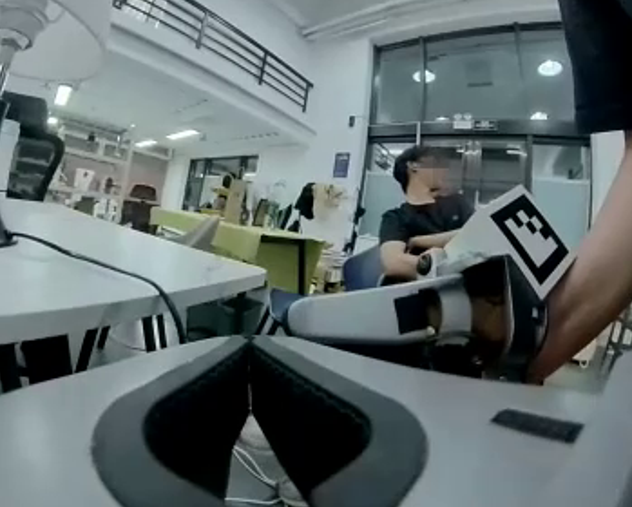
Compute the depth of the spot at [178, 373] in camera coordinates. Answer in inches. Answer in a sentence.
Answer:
The distance from the camera to the spot at [178, 373] is 3 in.
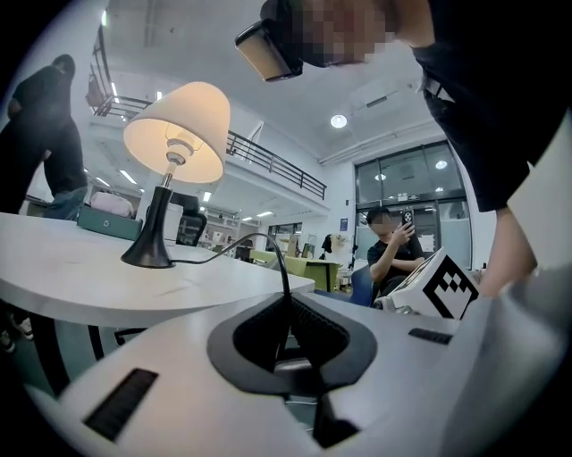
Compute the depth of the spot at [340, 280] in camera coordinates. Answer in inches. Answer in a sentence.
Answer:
The distance from the camera to the spot at [340, 280] is 123 in.
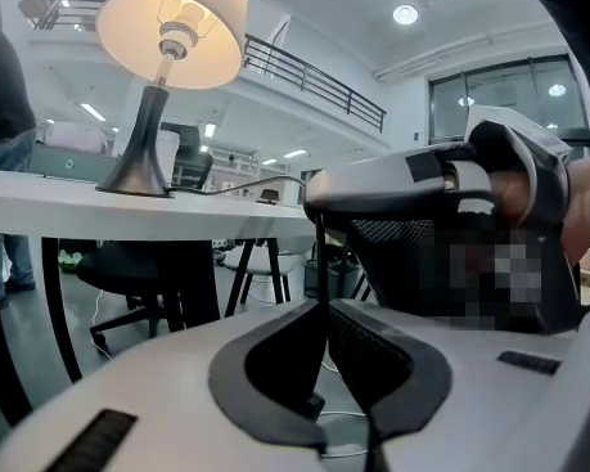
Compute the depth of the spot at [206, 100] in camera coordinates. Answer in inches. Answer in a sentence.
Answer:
The distance from the camera to the spot at [206, 100] is 112 in.
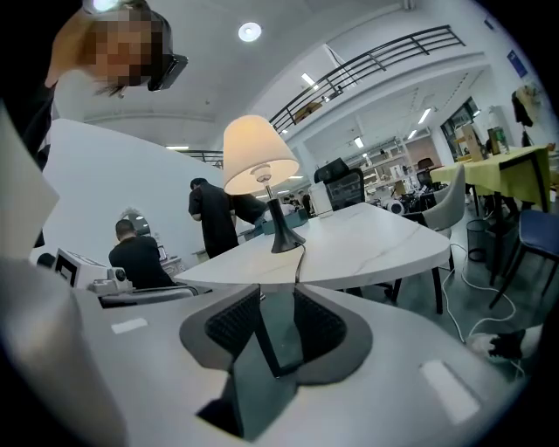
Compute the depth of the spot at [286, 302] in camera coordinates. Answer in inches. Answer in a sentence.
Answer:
The distance from the camera to the spot at [286, 302] is 49 in.
